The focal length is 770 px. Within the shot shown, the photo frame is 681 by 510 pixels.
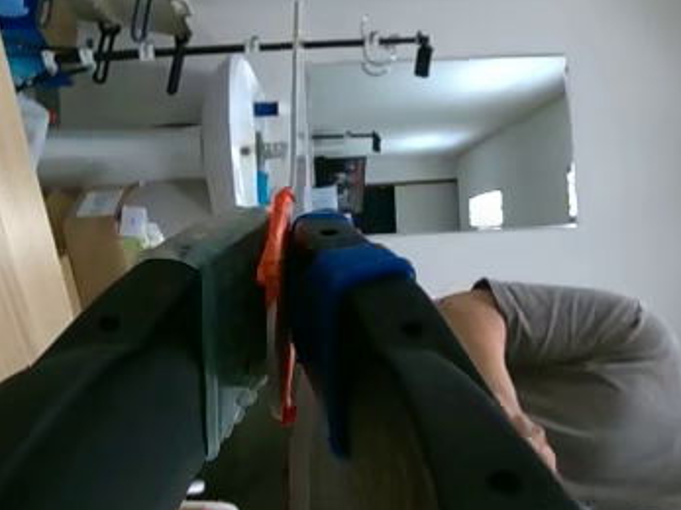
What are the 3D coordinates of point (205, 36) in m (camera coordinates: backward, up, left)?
(-2.580, 0.745, 0.460)

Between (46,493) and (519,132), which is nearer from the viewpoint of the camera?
(46,493)

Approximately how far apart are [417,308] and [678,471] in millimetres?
1070

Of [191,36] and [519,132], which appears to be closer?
[191,36]

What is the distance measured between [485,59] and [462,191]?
0.51m

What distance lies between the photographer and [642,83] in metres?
2.63

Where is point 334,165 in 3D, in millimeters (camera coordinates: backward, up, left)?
(-2838, 332, 22)

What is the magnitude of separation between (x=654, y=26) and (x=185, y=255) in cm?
287.1

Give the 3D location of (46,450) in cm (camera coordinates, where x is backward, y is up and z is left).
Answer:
(-6.9, -1.7, 2.6)

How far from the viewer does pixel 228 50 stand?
72.02 inches

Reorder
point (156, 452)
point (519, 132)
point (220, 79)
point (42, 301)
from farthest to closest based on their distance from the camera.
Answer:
point (519, 132) → point (220, 79) → point (42, 301) → point (156, 452)

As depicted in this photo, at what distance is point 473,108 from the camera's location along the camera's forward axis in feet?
9.35

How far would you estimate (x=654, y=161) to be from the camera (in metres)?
2.65

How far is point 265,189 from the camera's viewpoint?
2559 millimetres

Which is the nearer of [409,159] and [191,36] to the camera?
[191,36]

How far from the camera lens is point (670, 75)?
2.63 metres

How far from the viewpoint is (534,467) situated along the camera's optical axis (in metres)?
0.07

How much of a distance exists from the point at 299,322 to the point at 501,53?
2.68m

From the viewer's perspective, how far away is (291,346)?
12.2 centimetres

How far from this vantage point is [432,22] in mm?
2625

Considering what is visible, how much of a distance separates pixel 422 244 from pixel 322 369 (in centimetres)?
259.8

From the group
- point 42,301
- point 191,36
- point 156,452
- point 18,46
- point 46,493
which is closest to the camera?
point 46,493

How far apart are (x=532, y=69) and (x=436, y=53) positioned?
1.126ft
